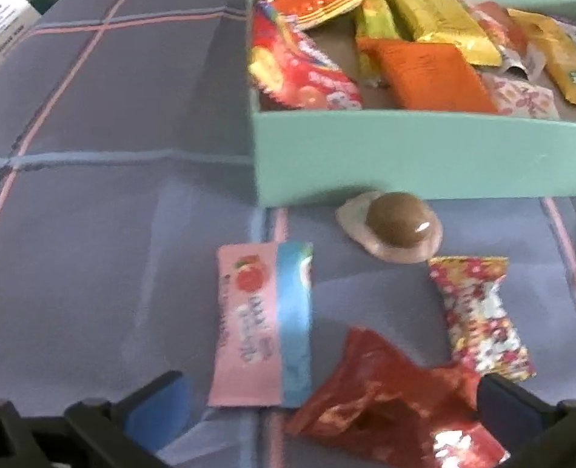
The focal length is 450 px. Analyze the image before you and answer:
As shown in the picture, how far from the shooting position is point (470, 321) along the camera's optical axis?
0.17 meters

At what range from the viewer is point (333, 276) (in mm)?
197

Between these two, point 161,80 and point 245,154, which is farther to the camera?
point 161,80

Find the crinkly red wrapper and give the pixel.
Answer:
[387,411]

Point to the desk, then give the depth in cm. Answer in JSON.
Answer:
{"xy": [83, 133], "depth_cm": 25.3}

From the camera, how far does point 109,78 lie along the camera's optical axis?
11.32 inches

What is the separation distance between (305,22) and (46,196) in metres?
0.20

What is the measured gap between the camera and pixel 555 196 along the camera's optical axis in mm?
230

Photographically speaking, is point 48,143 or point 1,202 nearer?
point 1,202

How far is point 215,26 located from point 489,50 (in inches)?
8.17

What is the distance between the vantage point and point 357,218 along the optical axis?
0.685ft

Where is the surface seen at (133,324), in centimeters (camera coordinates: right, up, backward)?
(-6.6, -3.7, -18.1)

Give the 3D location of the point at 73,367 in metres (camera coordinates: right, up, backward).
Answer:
(-0.091, -0.054, -0.168)

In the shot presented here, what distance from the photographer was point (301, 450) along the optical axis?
15.0 cm

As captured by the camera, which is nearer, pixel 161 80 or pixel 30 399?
pixel 30 399

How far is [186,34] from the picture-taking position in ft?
1.05

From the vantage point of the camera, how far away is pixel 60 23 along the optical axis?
1.142 feet

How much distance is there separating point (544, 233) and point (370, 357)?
0.446 ft

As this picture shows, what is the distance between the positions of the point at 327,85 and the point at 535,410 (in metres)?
0.18
